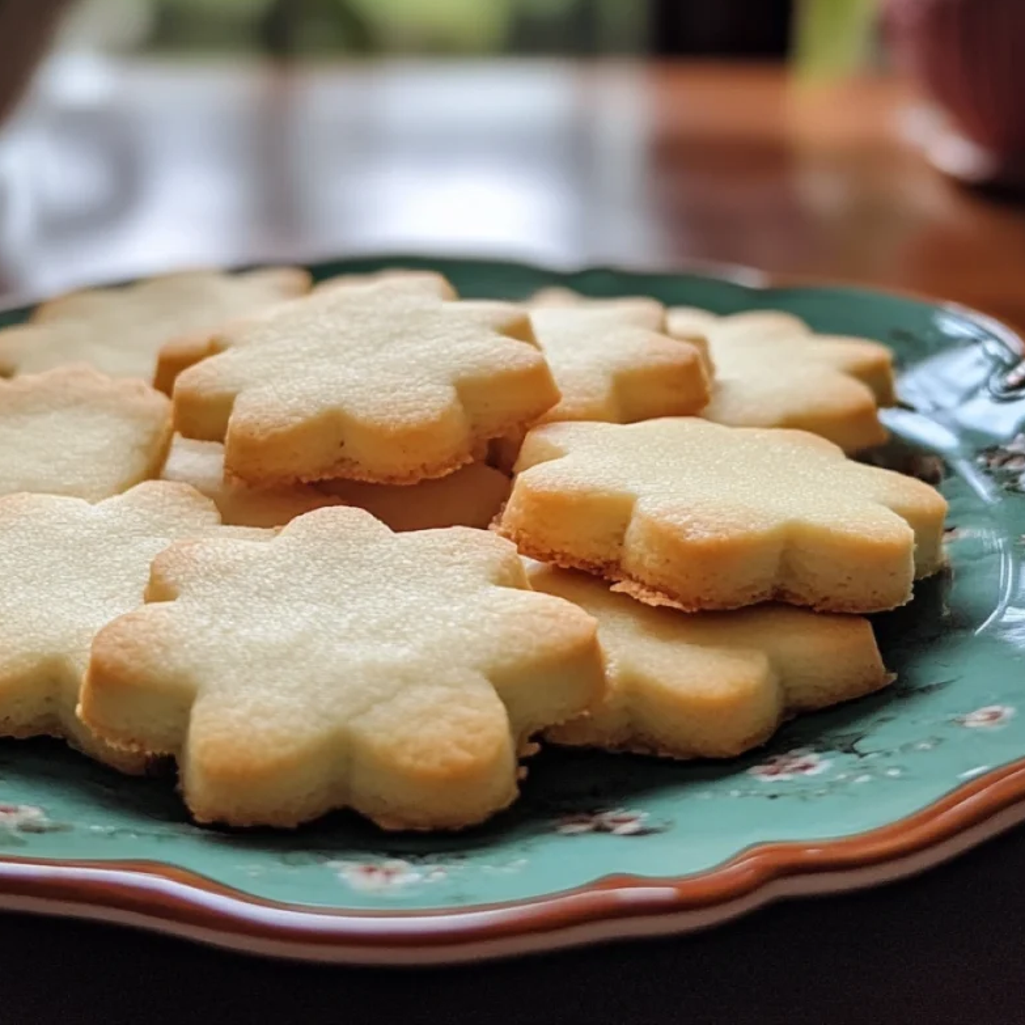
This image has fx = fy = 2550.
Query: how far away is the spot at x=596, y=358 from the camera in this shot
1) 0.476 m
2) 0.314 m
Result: 1) 0.476 m
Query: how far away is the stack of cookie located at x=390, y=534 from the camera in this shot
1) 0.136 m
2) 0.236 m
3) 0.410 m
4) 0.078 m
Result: 3) 0.410 m
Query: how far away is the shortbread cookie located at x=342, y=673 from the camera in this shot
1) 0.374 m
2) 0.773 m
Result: 1) 0.374 m
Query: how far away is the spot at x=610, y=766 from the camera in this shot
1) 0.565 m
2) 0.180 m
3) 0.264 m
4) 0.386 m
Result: 4) 0.386 m
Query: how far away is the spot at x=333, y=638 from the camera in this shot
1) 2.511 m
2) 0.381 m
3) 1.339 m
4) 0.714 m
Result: 2) 0.381 m
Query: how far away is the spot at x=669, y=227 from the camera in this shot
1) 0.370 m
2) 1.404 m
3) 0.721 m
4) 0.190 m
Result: 3) 0.721 m
